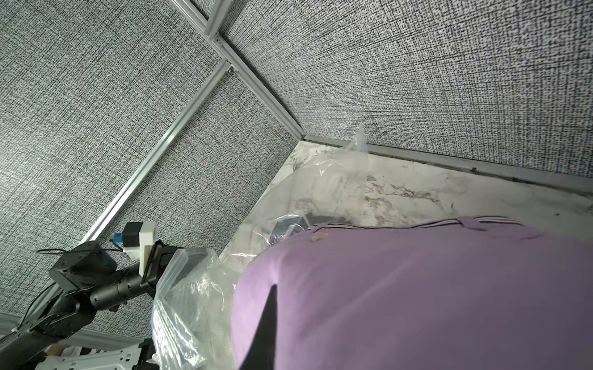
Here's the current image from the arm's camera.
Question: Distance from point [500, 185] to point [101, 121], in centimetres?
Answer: 97.8 cm

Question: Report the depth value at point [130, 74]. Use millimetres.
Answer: 635 mm

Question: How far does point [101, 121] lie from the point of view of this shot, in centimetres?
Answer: 63.1 cm

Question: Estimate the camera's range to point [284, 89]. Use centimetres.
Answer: 69.5 cm

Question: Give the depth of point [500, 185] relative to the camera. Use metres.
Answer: 0.337 m

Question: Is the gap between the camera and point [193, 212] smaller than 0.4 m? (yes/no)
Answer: no

